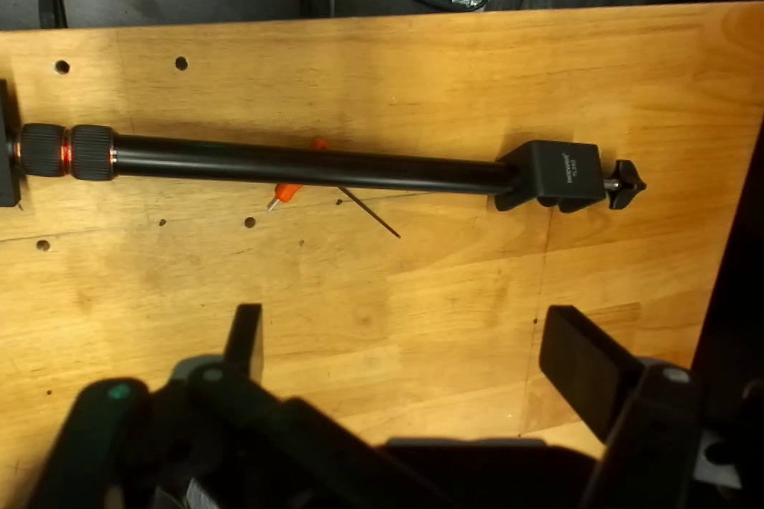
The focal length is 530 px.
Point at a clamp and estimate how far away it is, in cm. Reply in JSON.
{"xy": [566, 174], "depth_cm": 44.0}
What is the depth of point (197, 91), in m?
0.39
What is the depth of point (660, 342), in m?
0.61
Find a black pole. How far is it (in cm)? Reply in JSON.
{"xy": [304, 166], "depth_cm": 38.8}
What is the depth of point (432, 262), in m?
0.49
